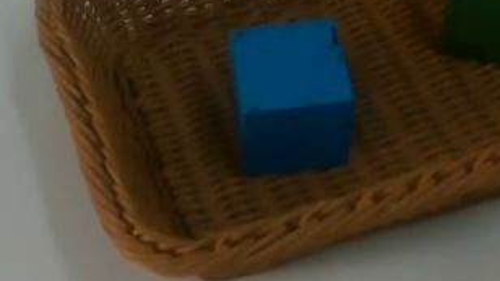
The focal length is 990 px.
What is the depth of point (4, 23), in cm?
55.6
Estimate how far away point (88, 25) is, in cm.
49.3
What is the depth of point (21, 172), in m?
0.489
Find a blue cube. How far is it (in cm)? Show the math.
Pixel: (293, 88)
Edge pixels: (285, 22), (303, 169)
Size in the image = sqrt((303 - 285)^2 + (169 - 22)^2) = 148 px
Real size: about 6.8 cm
Distance = focal length * real size / size in the image = 990 * 6.8 / 148 = 45.5 cm
